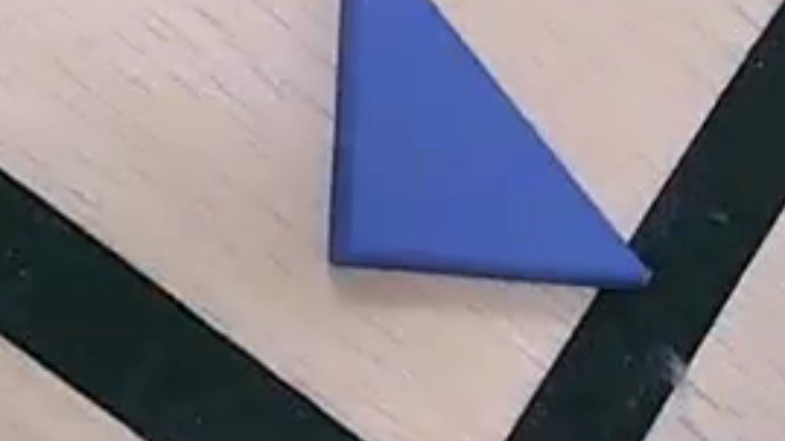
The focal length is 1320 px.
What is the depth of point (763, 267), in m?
0.206
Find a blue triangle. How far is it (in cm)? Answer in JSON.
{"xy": [447, 135], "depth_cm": 18.7}
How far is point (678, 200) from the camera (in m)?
0.203
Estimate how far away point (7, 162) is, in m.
0.182
